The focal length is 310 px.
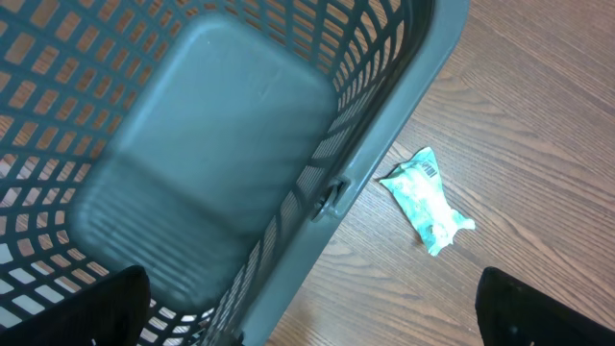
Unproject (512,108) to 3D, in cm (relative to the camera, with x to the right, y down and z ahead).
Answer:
(29.0, -9.4, 44.0)

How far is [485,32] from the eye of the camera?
44.3 cm

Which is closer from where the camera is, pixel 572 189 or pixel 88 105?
pixel 88 105

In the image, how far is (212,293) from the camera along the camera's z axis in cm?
41.2

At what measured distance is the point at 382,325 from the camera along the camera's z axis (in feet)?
1.426

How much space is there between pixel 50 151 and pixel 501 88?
574 millimetres

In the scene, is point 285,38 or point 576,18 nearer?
point 285,38

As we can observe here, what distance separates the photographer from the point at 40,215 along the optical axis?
1.236 ft

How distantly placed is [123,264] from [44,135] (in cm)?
18.5

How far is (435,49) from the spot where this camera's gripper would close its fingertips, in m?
0.132

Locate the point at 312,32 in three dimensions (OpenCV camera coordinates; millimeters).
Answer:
(4, -146, 319)

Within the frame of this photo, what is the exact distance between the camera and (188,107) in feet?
1.369

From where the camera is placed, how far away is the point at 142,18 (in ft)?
1.113

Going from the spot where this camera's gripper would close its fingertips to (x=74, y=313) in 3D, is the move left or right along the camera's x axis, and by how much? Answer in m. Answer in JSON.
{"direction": "left", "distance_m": 0.050}

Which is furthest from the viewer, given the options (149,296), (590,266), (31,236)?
(590,266)

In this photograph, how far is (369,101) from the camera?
7.69 inches

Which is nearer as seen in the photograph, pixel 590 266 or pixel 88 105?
pixel 88 105

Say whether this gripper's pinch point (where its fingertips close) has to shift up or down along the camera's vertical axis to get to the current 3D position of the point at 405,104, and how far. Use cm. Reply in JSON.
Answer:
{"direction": "up", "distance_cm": 6.9}

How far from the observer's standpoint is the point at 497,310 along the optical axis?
0.078 m

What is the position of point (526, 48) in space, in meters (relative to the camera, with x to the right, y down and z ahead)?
(0.311, -0.180, 0.442)

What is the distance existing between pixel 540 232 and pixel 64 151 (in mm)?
622

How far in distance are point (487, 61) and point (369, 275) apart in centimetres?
34.8

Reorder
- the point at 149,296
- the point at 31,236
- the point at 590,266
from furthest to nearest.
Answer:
the point at 590,266, the point at 31,236, the point at 149,296

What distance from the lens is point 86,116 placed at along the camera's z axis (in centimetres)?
35.5

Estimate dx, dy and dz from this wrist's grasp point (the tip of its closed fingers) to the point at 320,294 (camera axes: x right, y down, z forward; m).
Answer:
(0.017, 0.135, 0.340)

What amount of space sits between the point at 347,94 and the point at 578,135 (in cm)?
35.7
